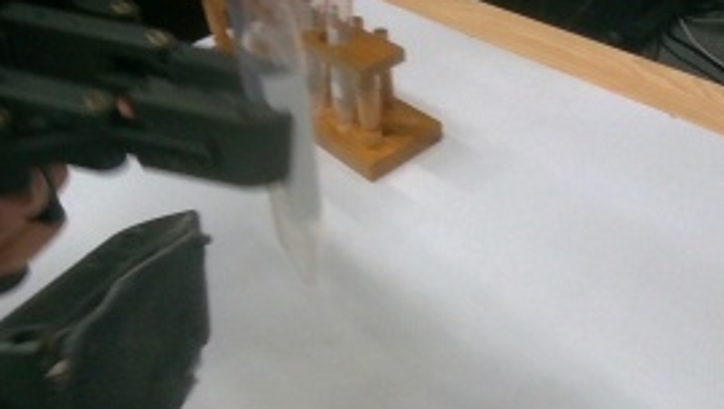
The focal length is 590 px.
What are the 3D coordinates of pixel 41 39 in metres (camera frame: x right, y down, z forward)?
(-0.092, -0.048, 0.176)

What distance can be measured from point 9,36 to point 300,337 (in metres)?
0.188

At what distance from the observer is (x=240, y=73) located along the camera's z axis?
0.506 feet

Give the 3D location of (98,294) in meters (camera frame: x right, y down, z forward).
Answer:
(-0.032, 0.011, 0.074)

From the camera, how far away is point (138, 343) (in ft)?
0.259

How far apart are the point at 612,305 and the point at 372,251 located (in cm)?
13.6

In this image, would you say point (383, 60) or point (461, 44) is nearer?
point (383, 60)

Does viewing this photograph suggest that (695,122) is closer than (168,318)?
No

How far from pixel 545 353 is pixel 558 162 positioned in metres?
0.153

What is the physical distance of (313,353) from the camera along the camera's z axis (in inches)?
11.73

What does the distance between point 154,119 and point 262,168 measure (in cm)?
2.9

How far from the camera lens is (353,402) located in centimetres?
27.5

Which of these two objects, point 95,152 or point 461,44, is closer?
point 95,152

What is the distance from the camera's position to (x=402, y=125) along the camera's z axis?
414 millimetres

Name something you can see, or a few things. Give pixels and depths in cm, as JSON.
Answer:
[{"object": "held tube", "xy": [273, 87], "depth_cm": 15.3}]

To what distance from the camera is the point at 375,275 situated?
1.086 ft

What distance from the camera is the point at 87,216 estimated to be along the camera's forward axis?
1.313 ft

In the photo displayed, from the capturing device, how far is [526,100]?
0.444 m
